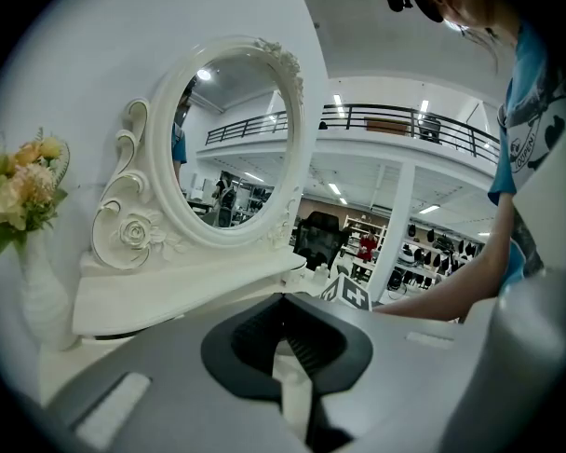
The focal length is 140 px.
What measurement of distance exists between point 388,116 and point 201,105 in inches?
214.41

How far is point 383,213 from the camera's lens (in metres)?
4.529

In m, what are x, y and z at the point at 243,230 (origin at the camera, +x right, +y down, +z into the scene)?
(-0.128, 0.013, 0.446)

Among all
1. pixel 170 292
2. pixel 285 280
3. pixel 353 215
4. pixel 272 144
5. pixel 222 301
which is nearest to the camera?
pixel 170 292

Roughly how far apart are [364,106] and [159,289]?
12.263 ft

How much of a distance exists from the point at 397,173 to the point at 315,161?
1954 mm

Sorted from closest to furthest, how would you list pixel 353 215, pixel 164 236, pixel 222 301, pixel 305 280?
1. pixel 164 236
2. pixel 222 301
3. pixel 305 280
4. pixel 353 215

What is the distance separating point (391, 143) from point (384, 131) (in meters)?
0.504

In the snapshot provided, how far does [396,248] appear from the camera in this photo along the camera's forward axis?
6.213 ft

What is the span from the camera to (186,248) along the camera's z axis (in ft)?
0.972

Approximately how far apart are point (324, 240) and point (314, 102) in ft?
3.857

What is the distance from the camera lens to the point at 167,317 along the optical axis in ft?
0.527

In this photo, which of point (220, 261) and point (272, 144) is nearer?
point (220, 261)

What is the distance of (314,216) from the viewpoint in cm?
149.4

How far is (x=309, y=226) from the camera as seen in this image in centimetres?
148.7

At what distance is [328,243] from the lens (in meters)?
1.399

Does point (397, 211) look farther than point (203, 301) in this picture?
Yes

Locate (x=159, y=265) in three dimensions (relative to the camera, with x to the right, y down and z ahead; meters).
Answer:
(-0.273, 0.086, 0.245)

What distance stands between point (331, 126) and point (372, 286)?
3.278 metres

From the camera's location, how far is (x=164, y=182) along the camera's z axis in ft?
0.685

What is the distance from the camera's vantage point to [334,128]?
2.557 m

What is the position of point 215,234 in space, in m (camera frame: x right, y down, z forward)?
(-0.176, 0.020, 0.344)

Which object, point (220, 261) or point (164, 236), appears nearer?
point (164, 236)
